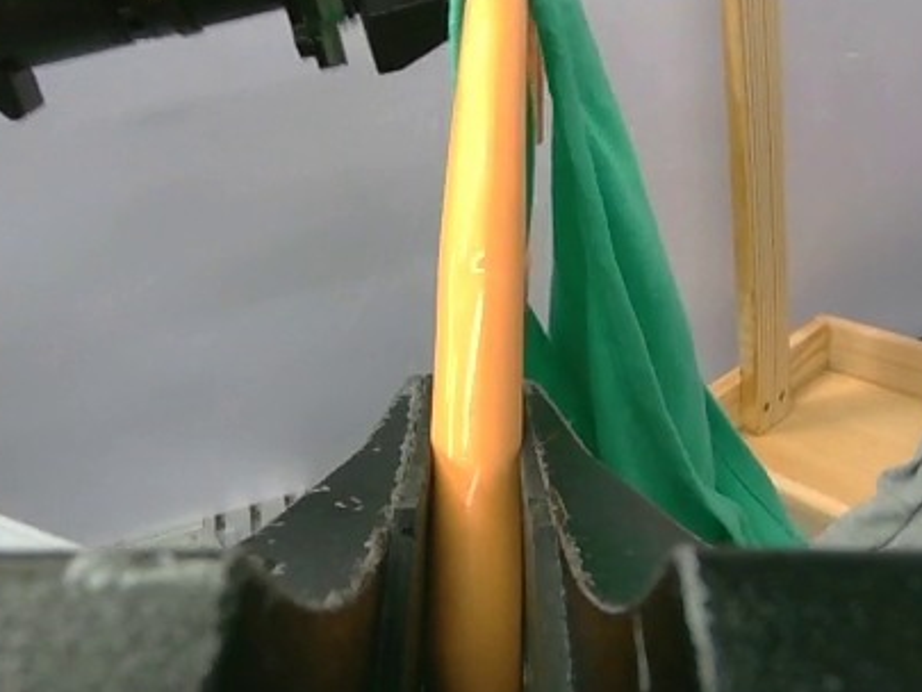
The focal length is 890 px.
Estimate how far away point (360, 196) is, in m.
0.690
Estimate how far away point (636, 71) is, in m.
0.710
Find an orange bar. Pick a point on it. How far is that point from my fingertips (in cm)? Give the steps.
Where the fingertips would meet: at (474, 401), depth ≈ 14.9 cm
Orange bar: at (483, 224), depth ≈ 12.4 cm
Ahead = object depth − fingertip depth = 12.4 − 14.9 = -2.5 cm
Right of the fingertips ≈ 0.2 cm
Down from the fingertips ≈ -2.8 cm
Straight-line distance = √(ahead² + right² + down²) = √((-2.5)² + 0.2² + (-2.8)²) = 3.8 cm
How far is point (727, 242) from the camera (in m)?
0.784
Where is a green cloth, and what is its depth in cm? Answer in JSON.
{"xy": [615, 360], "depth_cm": 18.6}
